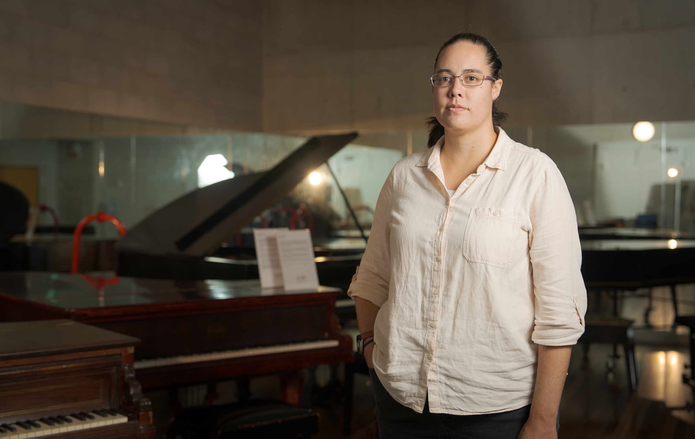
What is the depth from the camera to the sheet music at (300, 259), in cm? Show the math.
Edges: (292, 230), (301, 289)
Real span parallel to the image plane ≈ 29.1 cm
Span in pixels = sqrt((301 - 292)^2 + (289 - 230)^2) = 60 px
Focal length ≈ 630 px
Depth = focal length * real span / span in pixels = 630 * 29.1 / 60 = 305.6 cm
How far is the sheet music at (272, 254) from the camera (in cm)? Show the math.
Edges: (270, 228), (272, 287)
Real span parallel to the image plane ≈ 29.0 cm
Span in pixels = sqrt((272 - 270)^2 + (287 - 228)^2) = 59 px
Depth = focal length * real span / span in pixels = 630 * 29.0 / 59 = 309.7 cm
